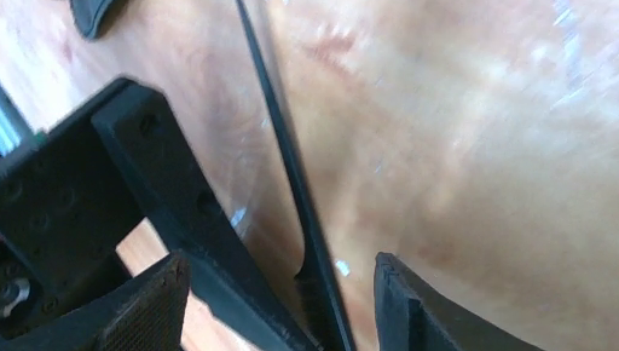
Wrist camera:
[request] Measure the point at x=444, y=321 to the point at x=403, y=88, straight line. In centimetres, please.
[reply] Around 7.2 cm
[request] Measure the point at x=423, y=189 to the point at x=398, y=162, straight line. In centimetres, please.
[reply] Around 1.1 cm
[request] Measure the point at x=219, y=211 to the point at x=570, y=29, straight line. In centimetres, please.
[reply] Around 11.6 cm
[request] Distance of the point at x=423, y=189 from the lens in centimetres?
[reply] Around 14.4 cm
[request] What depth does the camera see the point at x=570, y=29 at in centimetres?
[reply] Around 10.7 cm
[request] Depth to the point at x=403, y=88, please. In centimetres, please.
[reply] Around 14.3 cm
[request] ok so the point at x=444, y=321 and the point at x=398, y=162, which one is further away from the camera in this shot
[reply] The point at x=398, y=162
